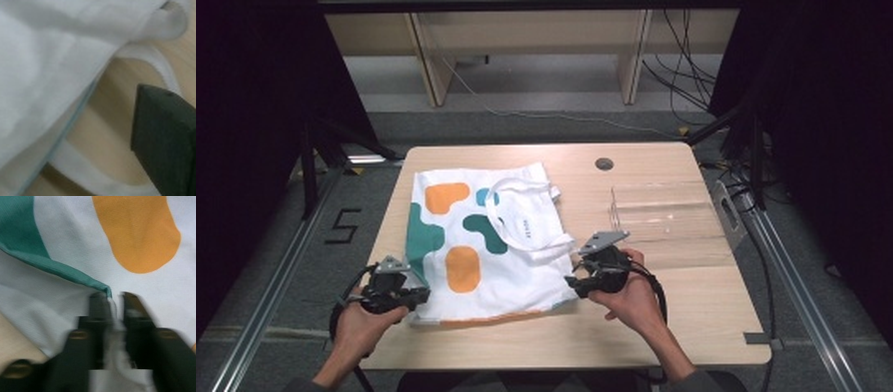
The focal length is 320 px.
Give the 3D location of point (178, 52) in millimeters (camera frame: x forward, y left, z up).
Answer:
(212, -48, 28)

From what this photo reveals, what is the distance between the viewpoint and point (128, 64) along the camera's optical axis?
0.659ft

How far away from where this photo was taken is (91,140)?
177 millimetres

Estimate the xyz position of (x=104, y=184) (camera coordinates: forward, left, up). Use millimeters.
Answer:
(169, -3, -44)

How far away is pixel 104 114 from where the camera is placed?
185 millimetres

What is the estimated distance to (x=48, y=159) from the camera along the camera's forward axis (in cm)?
16.2

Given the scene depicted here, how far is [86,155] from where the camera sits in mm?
173

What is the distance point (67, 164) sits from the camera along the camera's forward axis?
16.7cm

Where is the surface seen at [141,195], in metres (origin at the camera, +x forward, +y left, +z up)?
(0.171, -0.021, -0.048)

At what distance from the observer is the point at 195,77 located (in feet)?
0.68

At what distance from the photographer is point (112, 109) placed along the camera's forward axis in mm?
187

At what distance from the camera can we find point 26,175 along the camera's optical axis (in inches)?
6.17
